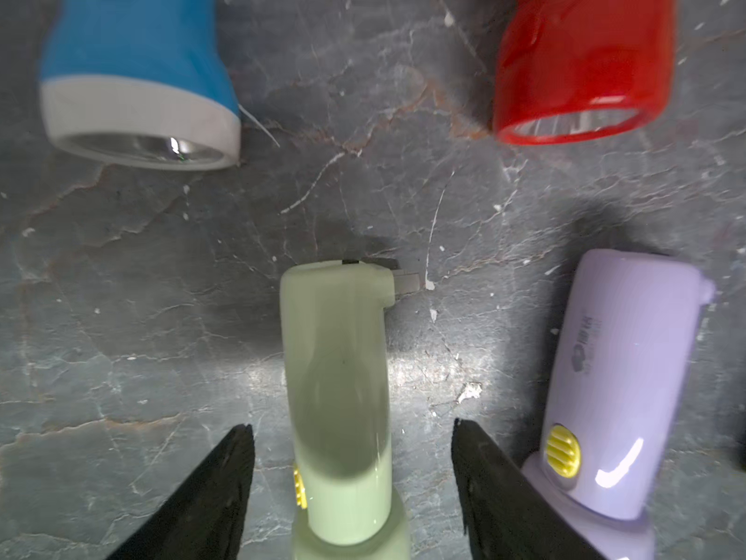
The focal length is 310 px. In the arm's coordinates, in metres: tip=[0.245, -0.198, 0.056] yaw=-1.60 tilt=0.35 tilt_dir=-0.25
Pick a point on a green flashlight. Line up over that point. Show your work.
Green flashlight: at (337, 368)
Where the gripper would land: (353, 433)
Offset right in the image ~ -0.005 m
Offset up in the image ~ 0.019 m
Image right, in the arm's axes = (cos(yaw), sin(yaw)) = (cos(-1.60), sin(-1.60)) = (-0.029, -1.000)
Image up, in the arm's axes = (-sin(yaw), cos(yaw)) = (1.000, -0.029)
Move = offset right * image right + offset up * image up = -0.005 * (-0.029, -1.000) + 0.019 * (1.000, -0.029) = (0.019, 0.004) m
New position = tip + move = (0.245, -0.198) + (0.019, 0.004) = (0.264, -0.194) m
Length of the move = sqrt(0.019**2 + 0.004**2) = 0.019 m
Lined up already (within 0.02 m)? 0.019 < 0.02, so yes
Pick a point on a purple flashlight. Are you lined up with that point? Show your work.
Purple flashlight: at (625, 388)
Where the gripper would land: (353, 433)
Offset right in the image ~ 0.092 m
Offset up in the image ~ 0.010 m
Image right, in the arm's axes = (cos(yaw), sin(yaw)) = (cos(-1.60), sin(-1.60)) = (-0.029, -1.000)
Image up, in the arm's axes = (-sin(yaw), cos(yaw)) = (1.000, -0.029)
Move = offset right * image right + offset up * image up = 0.092 * (-0.029, -1.000) + 0.010 * (1.000, -0.029) = (0.007, -0.092) m
New position = tip + move = (0.245, -0.198) + (0.007, -0.092) = (0.252, -0.290) m
Length of the move = sqrt(0.007**2 + (-0.092)**2) = 0.092 m
Lined up (within 0.02 m)? 0.092 >= 0.02, so no
